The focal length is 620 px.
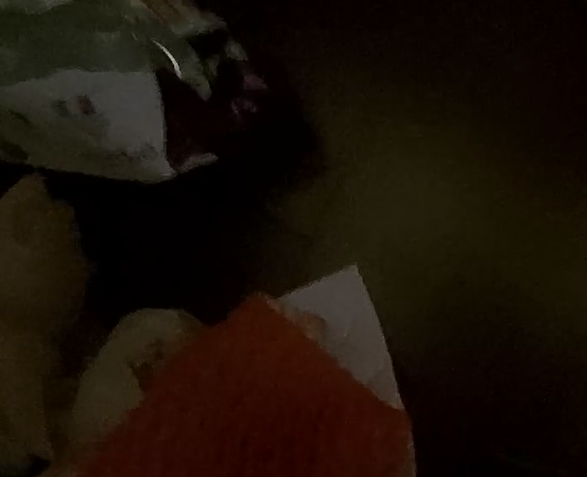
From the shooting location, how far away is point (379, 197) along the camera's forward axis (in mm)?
209

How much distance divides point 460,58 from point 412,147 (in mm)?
37

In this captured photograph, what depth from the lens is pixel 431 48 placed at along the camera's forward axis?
21.2cm

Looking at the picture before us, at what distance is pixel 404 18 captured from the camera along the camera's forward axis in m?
0.218

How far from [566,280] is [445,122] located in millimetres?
66

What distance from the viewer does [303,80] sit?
0.228 meters

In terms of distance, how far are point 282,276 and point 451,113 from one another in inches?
3.11

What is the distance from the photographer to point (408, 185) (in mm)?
206

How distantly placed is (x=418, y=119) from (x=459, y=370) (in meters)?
0.085

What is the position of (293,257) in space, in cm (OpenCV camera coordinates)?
(0.0, 0.7, 21.5)

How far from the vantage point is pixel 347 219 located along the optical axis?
0.694ft

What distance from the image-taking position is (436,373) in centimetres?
19.1

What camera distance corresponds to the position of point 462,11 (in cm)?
21.0

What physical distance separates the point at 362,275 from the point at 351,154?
42mm

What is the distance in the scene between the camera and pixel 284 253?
0.217m

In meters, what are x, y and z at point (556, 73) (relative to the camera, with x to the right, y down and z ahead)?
(0.085, -0.058, 0.194)

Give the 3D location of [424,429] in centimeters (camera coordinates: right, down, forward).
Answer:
(4.1, 5.9, 18.7)

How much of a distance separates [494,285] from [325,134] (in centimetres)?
7.8
